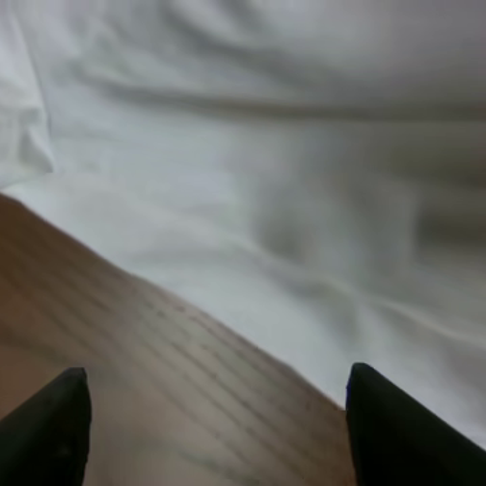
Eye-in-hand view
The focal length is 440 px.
Moving straight along its axis, the tool tip reaches the level of the white cloth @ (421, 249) after 60 mm.
The sideways and vertical offset from the gripper's axis to the white cloth is 69 mm right and 8 mm up.
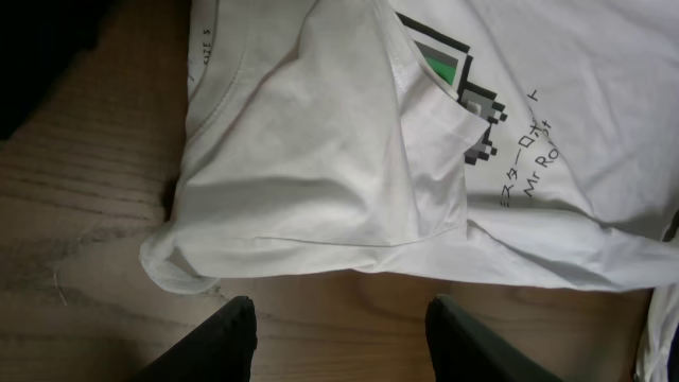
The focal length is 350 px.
Moving straight along its axis, the tool tip reaches the level of the T-shirt @ (432, 138) after 175 mm.
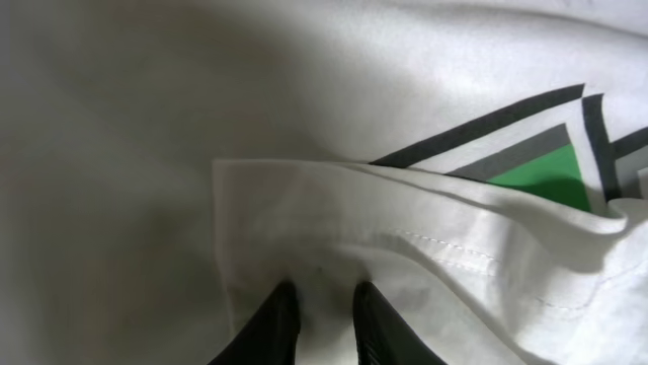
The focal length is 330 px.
Moving straight along its axis, the tool tip reaches the level of the white cloth @ (509, 273) after 7 mm.
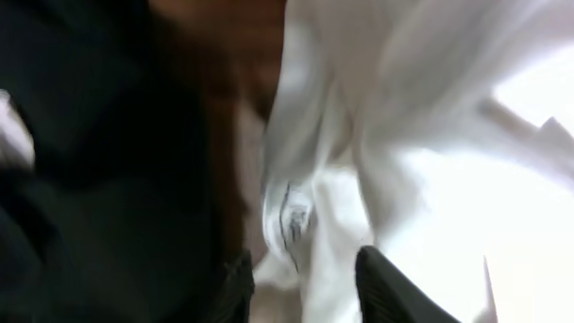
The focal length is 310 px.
Moving straight along its axis, the tool tip reaches the level of the black garment @ (108, 220) after 15 mm.
